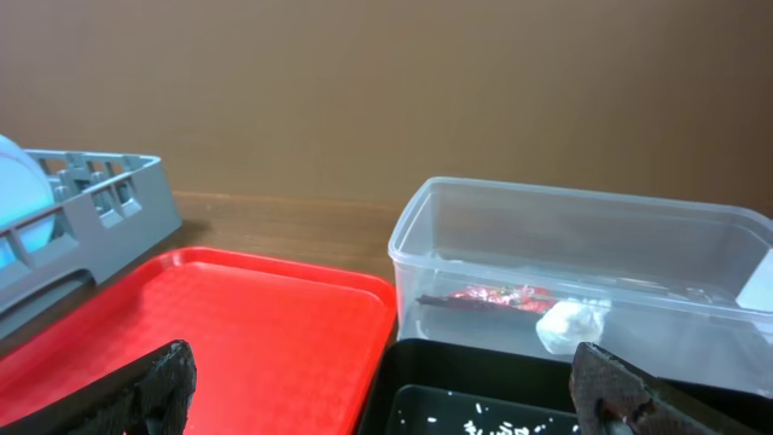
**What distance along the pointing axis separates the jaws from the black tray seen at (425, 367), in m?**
Around 0.159m forward.

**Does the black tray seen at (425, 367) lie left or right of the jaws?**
My answer: right.

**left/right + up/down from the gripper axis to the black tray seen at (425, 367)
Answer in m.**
It's 0.033m right and 0.165m down in the gripper's frame.

